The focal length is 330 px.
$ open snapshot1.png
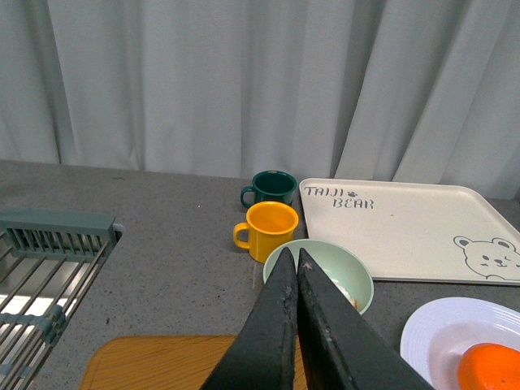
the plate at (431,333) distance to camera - 38 cm
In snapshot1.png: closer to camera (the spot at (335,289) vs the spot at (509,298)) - the spot at (335,289)
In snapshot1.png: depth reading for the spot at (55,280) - 52 cm
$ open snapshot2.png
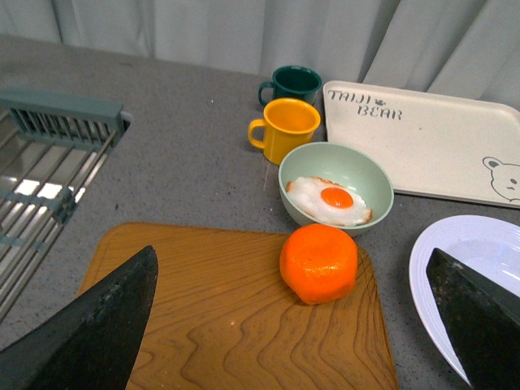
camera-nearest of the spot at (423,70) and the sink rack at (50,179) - the sink rack at (50,179)
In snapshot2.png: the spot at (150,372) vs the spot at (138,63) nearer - the spot at (150,372)
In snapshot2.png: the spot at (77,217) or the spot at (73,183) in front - the spot at (77,217)
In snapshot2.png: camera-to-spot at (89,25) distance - 60 cm
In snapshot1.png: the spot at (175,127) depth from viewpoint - 64 cm
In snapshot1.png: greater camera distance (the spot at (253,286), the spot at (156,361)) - the spot at (253,286)
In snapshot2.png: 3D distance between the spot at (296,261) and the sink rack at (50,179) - 41 cm
